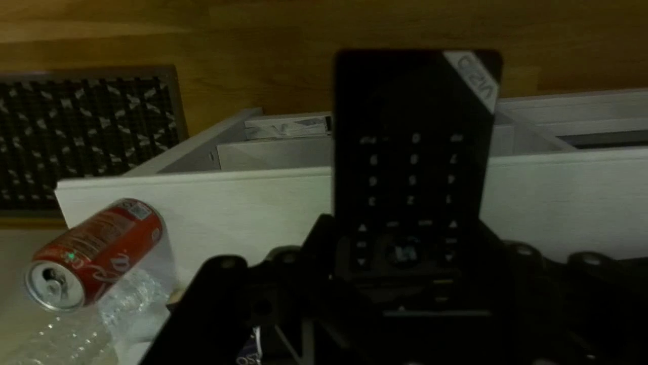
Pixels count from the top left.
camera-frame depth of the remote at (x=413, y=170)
about 13.0 centimetres
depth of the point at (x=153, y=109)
about 108.3 centimetres
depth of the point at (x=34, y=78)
about 108.4 centimetres
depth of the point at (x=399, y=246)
about 13.9 centimetres
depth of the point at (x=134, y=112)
about 109.6 centimetres
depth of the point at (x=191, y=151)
about 62.5 centimetres
